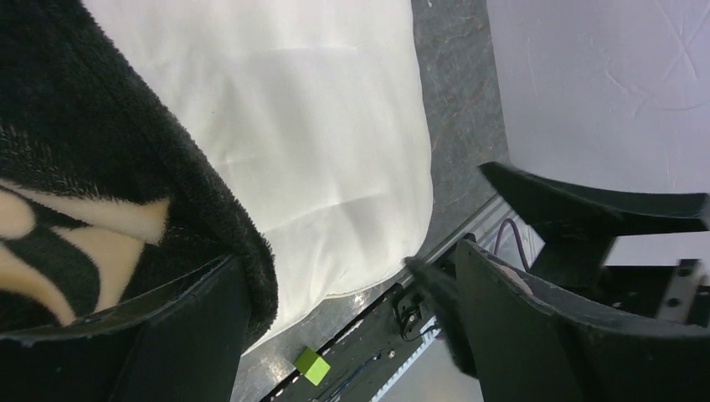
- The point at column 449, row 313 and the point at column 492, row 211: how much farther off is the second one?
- 43.9 cm
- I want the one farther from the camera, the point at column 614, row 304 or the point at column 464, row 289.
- The point at column 614, row 304
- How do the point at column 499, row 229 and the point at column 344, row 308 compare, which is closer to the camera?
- The point at column 344, row 308
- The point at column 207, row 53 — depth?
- 22.0 cm
